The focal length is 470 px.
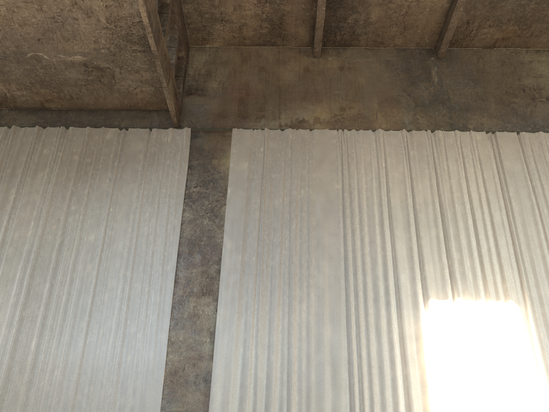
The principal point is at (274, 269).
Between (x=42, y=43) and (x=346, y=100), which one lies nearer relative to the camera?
(x=42, y=43)

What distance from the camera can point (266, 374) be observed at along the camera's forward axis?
8814 mm

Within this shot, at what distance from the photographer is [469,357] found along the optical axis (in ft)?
28.9

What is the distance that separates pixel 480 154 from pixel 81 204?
9.01m

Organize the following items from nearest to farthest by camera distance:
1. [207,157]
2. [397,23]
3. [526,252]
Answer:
[526,252] < [207,157] < [397,23]

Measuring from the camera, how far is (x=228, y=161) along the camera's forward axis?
1095cm

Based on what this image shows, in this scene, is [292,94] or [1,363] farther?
[292,94]

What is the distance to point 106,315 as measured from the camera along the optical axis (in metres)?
9.26

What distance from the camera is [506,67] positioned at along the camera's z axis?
12.1 metres

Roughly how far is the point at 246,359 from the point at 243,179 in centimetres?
408

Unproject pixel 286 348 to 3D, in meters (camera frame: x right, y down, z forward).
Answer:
(0.22, 1.51, 9.00)

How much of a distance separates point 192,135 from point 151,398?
6160mm

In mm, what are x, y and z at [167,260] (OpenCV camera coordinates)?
(-2228, -182, 9763)

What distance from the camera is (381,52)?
12335mm

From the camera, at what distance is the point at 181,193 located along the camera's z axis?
10425mm

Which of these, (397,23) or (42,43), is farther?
(397,23)

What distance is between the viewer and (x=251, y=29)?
1198cm

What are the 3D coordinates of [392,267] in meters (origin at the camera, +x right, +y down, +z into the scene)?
(2.44, -0.04, 9.71)

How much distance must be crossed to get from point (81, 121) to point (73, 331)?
539 cm

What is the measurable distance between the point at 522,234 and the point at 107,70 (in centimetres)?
970

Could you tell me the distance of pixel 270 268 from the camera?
9703mm

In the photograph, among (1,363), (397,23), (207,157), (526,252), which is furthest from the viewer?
(397,23)

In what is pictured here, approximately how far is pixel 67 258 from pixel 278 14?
7.68 metres
